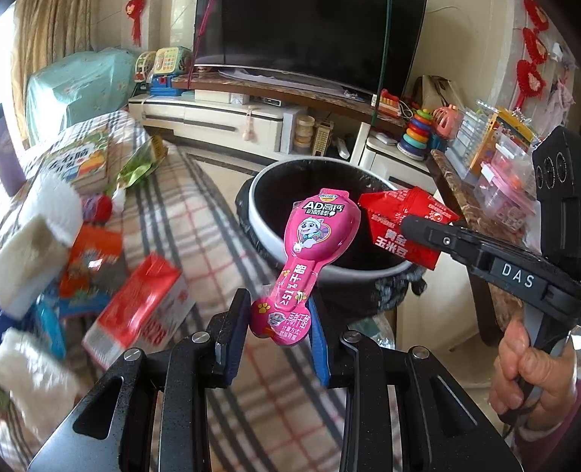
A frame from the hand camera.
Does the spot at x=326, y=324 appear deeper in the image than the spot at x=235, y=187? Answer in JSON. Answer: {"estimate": false}
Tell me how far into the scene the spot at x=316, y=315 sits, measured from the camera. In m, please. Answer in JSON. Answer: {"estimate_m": 0.095}
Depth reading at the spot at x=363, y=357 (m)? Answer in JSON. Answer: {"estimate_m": 0.068}
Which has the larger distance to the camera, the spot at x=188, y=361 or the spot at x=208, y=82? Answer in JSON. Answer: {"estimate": "spot at x=208, y=82"}
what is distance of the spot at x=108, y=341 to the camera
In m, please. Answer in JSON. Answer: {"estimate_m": 0.099}
